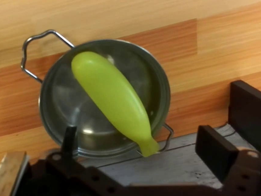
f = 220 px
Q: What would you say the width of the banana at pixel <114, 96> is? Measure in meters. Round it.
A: 0.03 m
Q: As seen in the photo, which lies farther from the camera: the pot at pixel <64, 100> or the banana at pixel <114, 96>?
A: The pot
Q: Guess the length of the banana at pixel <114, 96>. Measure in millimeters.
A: 102 mm
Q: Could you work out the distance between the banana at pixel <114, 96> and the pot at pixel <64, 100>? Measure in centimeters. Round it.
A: 5 cm
